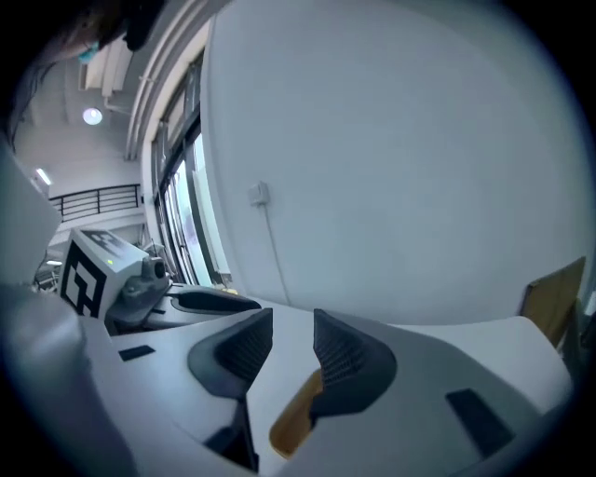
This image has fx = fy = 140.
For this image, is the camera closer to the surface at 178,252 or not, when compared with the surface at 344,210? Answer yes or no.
no
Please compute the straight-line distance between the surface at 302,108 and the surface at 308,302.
77.4 centimeters
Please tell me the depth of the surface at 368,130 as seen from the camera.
33.5 centimeters
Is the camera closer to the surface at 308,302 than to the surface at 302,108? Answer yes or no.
no
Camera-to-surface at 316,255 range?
51.4 centimeters
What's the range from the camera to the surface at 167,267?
209.6 centimeters
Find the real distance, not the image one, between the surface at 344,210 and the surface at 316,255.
19.2 centimeters
